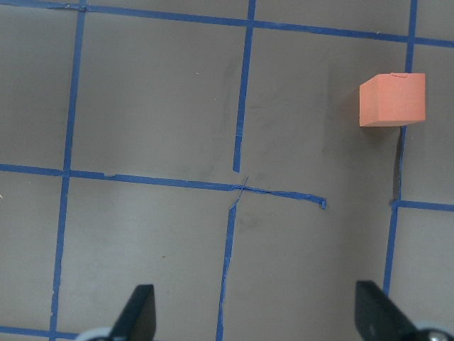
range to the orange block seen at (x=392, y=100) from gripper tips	36 centimeters
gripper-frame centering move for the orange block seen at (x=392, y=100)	19 centimeters right and 12 centimeters up
